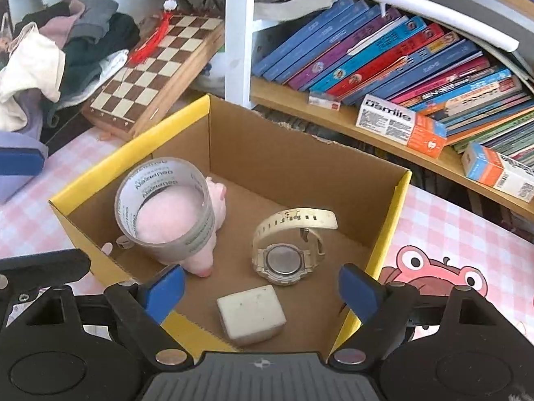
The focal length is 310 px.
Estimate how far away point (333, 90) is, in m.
0.496
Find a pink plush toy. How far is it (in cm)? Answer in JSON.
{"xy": [173, 218], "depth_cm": 26.4}
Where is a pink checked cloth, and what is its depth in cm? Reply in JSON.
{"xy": [474, 234], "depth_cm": 36.1}
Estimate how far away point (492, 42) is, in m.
0.255
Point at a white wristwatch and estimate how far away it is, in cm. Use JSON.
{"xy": [284, 260], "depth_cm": 30.0}
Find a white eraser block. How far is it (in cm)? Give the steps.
Position in the image: (252, 310)
Opposite edges: (221, 324), (282, 308)
Size in pixels = sqrt((282 - 221)**2 + (324 - 308)**2) = 63 px
Real size ~ 5.3 cm
Depth = focal length * real size / size in pixels = 310 * 5.3 / 63 = 26.1 cm
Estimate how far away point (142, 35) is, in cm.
59.7
